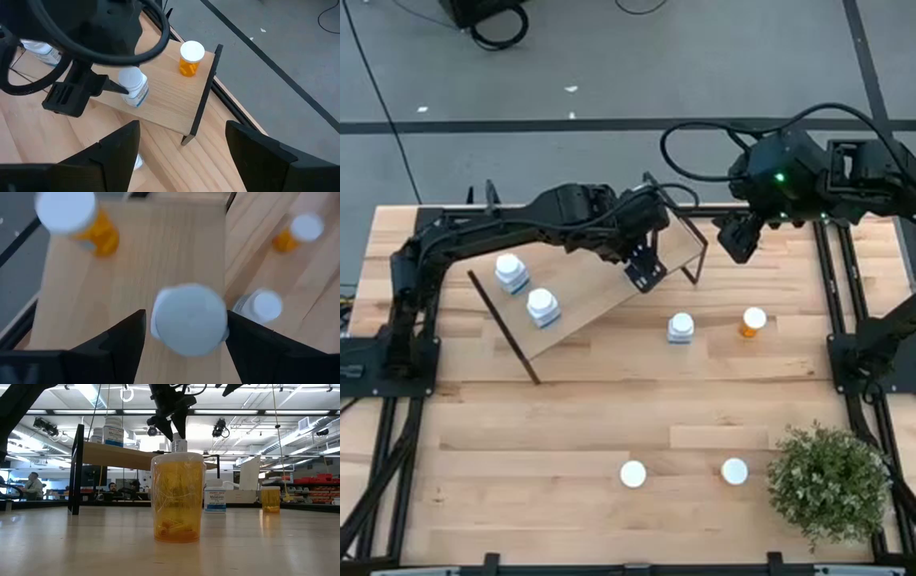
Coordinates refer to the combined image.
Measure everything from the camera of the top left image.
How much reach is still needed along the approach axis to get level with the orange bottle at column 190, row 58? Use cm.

about 21.7 centimetres

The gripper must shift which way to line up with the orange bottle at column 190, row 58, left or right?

right

